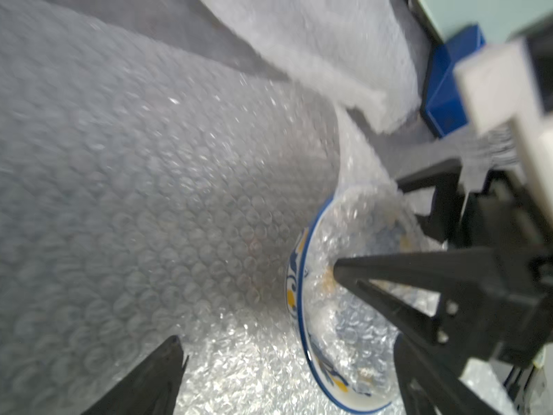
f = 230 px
What is the distance between the camera and the surface at (218, 257), in inches? A rough figure will do.
5in
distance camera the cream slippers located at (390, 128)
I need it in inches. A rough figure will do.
Not visible
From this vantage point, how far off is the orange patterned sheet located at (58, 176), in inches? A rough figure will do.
Not found
Does this frame include the wrap?
Yep
Distance between the surface at (239, 229) and the surface at (485, 18) please
I need it in inches. A rough figure will do.
18in
